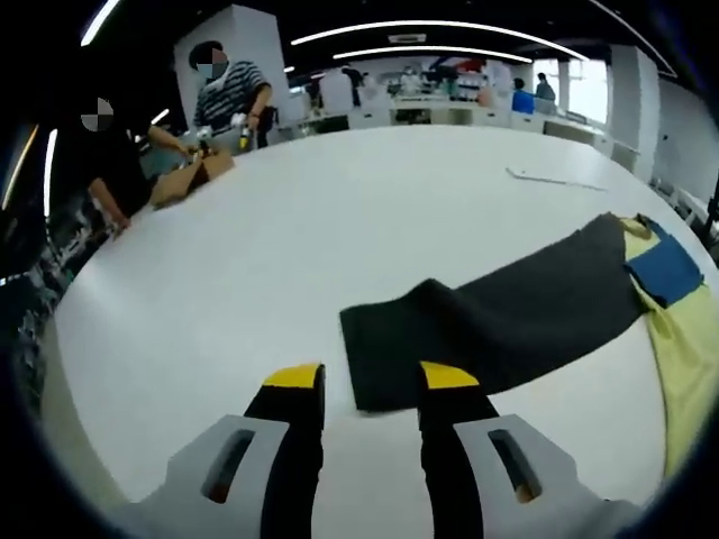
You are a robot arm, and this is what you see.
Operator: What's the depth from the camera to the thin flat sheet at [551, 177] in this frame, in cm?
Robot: 36.8 cm.
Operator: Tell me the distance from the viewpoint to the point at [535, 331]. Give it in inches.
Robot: 5.8 in.
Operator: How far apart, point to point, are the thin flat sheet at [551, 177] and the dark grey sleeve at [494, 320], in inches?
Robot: 16.4 in.
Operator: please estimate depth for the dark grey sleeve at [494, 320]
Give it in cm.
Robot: 16.1 cm.
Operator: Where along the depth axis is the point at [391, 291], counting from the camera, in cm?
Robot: 20.7 cm.
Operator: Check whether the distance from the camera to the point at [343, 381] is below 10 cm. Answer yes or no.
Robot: No.
